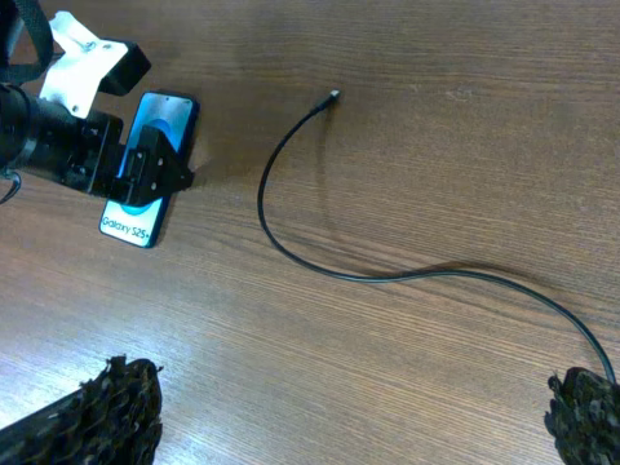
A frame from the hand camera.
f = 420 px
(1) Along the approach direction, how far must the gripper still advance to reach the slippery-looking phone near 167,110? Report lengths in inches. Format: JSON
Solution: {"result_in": 14.8}
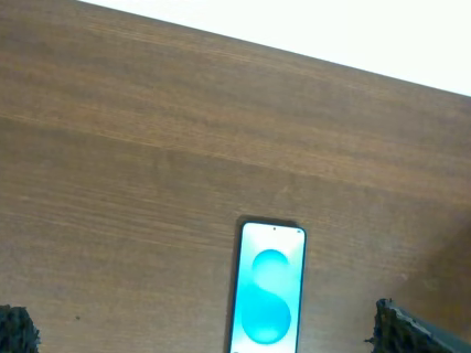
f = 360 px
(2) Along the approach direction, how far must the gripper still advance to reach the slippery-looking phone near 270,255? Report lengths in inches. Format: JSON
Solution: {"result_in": 10.3}
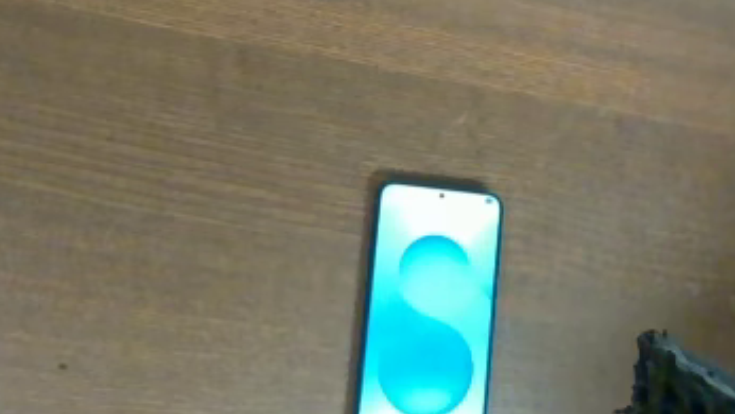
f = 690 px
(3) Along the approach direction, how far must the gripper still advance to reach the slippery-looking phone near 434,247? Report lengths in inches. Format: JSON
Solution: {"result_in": 10.3}
